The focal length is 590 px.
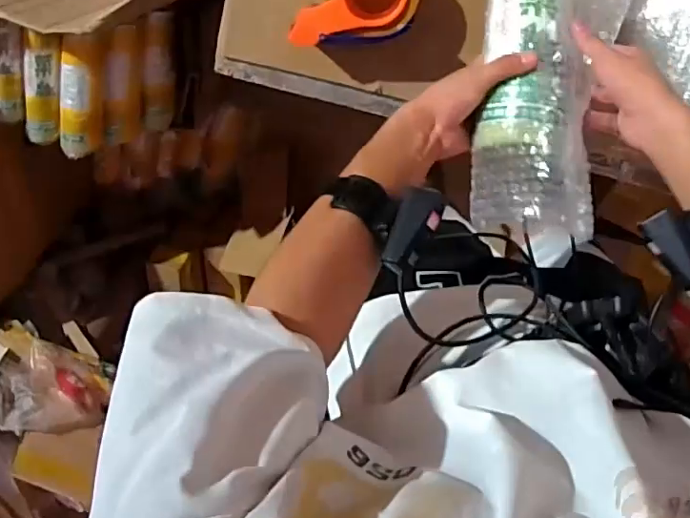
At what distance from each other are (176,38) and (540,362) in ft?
3.04

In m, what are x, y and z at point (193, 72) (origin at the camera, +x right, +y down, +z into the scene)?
(-0.324, -0.360, 1.129)

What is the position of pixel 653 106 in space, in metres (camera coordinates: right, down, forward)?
(0.246, -0.124, 0.416)

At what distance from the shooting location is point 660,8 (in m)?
0.60

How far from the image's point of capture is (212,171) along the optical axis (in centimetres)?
156.3

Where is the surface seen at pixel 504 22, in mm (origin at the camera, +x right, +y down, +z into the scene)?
(144, -226, 513)

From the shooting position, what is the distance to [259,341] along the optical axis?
0.39 metres

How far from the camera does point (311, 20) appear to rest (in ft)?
2.10

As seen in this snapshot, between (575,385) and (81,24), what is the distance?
80.5 cm

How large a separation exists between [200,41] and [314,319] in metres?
0.87

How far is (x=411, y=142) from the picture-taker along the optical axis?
0.51 metres

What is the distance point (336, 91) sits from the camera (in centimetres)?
74.8

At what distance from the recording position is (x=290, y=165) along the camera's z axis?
1417 millimetres

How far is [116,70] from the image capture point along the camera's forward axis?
98.9 centimetres

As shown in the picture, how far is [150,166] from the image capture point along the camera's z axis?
4.700 feet
